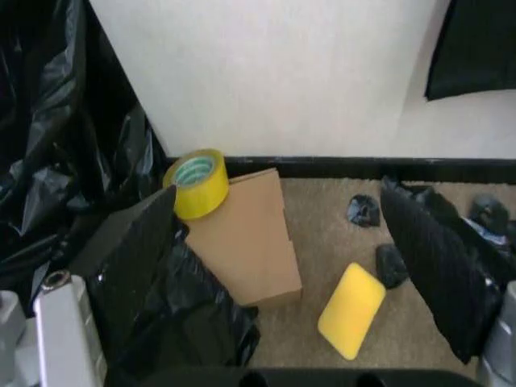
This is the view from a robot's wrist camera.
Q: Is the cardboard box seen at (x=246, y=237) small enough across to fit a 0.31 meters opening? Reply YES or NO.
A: YES
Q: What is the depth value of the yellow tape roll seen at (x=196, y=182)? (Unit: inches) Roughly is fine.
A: 18 inches
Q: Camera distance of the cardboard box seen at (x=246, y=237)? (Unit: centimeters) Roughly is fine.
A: 47 centimeters
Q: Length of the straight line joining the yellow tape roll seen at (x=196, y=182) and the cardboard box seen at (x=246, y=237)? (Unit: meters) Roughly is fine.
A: 0.12 meters
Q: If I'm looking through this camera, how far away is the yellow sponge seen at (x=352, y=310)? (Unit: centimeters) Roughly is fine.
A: 43 centimeters
